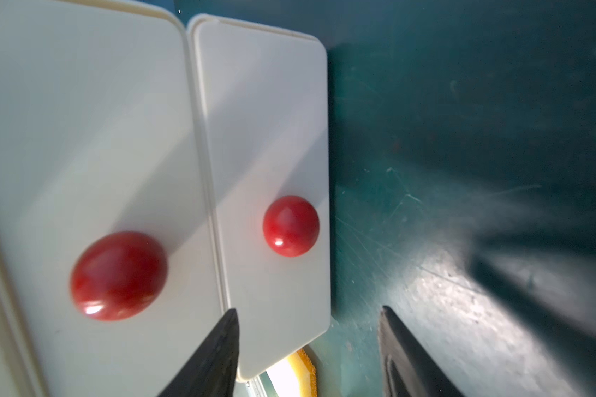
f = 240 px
(1) A helper must lay a rope straight from the camera to one object. Which requires the longest rope, the red ball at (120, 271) or the smooth yellow sponge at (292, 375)?
Solution: the smooth yellow sponge
(2) On the horizontal interval spanning the centers of the red ball and the smooth yellow sponge, which end, right or left, is the red ball at?
Solution: left
(3) First claim: the red ball is closer to the camera than the smooth yellow sponge. Second claim: the smooth yellow sponge is closer to the camera than the red ball. Which should be rejected, the second claim or the first claim?
Solution: the second claim
(4) Sorting the smooth yellow sponge and the red ball by pixel x in ascending order, which comes first, the smooth yellow sponge or the red ball?
Solution: the red ball
